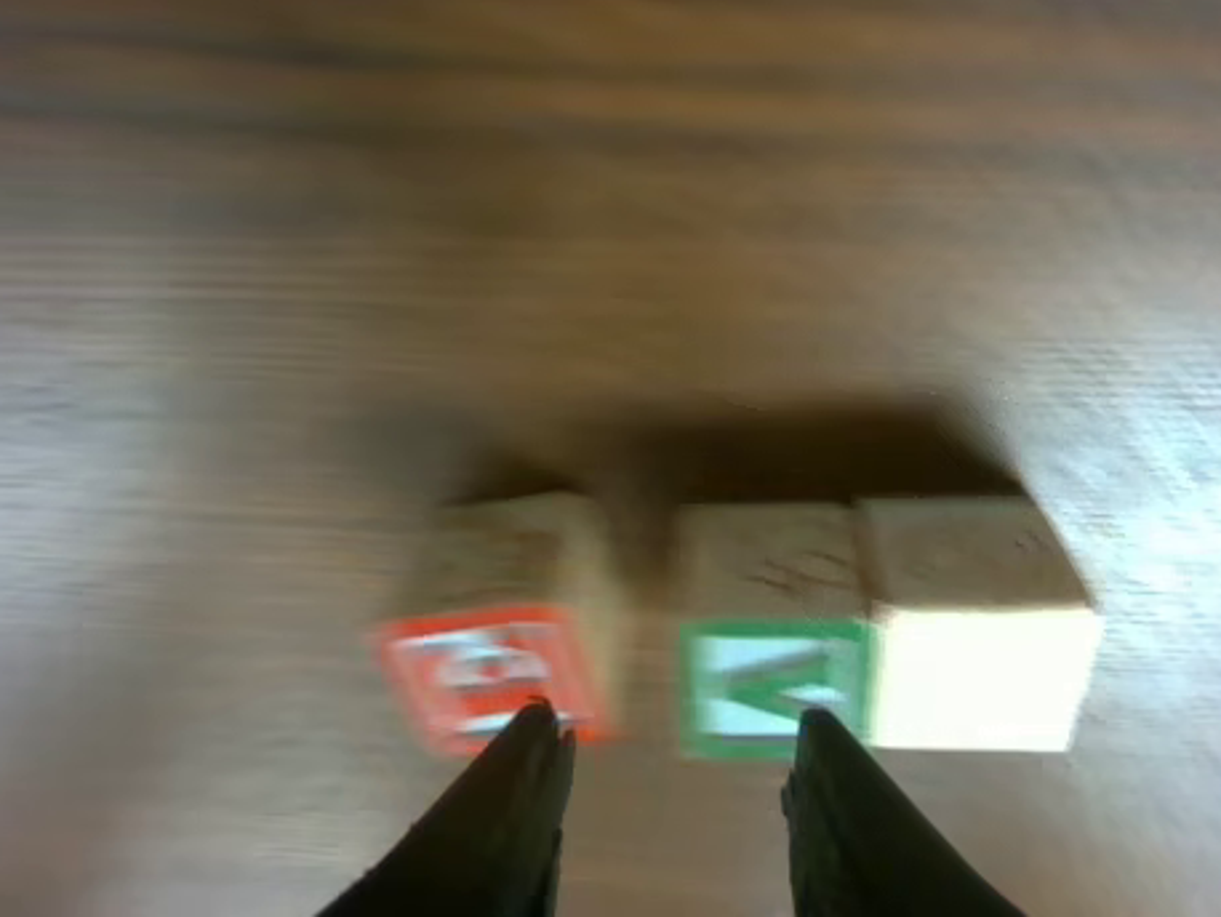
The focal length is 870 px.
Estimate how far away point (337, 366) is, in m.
0.15
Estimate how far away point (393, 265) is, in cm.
13.8
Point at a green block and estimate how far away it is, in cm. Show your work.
Position in the image: (771, 667)
Edges: (683, 689), (870, 689)
Apparent size = 870 − 683 = 187 px
True size ≈ 2.9 cm
Distance = focal length × true size ÷ apparent size = 870 × 2.9 ÷ 187 = 13.5 cm
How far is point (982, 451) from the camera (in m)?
0.15
